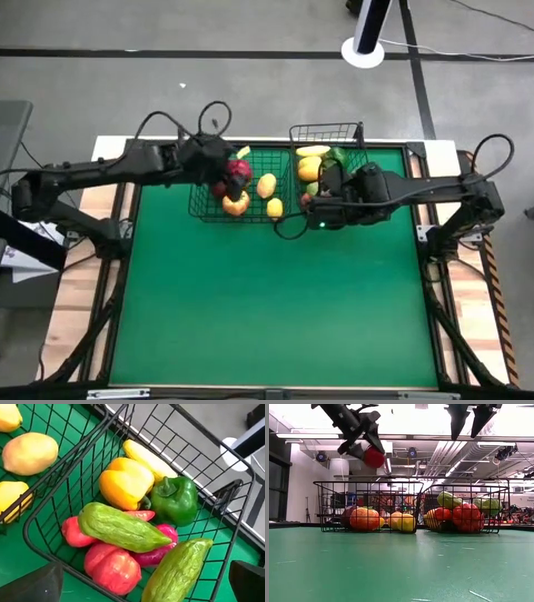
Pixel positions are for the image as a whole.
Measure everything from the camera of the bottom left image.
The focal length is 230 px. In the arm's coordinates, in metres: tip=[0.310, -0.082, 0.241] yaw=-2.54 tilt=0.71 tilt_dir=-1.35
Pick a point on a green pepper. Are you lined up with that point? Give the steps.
Green pepper: at (174, 500)
Going straight down, the gripper lands at: (94, 586)
Gap right in the image ≈ 0.123 m
Gap up in the image ≈ 0.131 m
Image right, in the arm's axes = (cos(yaw), sin(yaw)) = (cos(-2.54), sin(-2.54)) = (-0.824, -0.566)
Image up, in the arm's axes = (-sin(yaw), cos(yaw)) = (0.566, -0.824)
Move = gap right · image right + gap up · image up = 0.123 · (-0.824, -0.566) + 0.131 · (0.566, -0.824) = (-0.027, -0.178) m
New position = tip + move = (0.310, -0.082) + (-0.027, -0.178) = (0.283, -0.260) m
Length of the move = √((-0.027)² + (-0.178)²) = 0.180 m
Lined up (within 0.02 m)? 0.180 ≥ 0.02, so no
